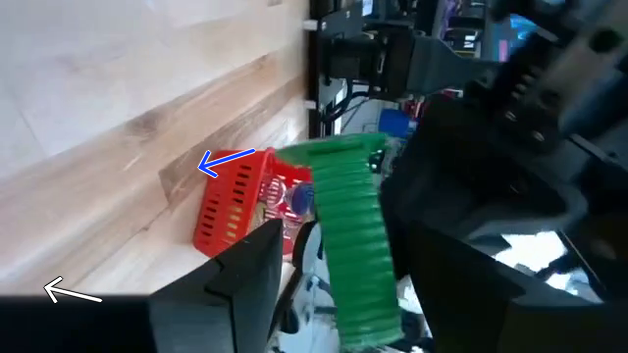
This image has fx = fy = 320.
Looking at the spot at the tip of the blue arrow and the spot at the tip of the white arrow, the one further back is the spot at the tip of the blue arrow.
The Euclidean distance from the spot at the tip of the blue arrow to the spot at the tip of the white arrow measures 13.1 cm.
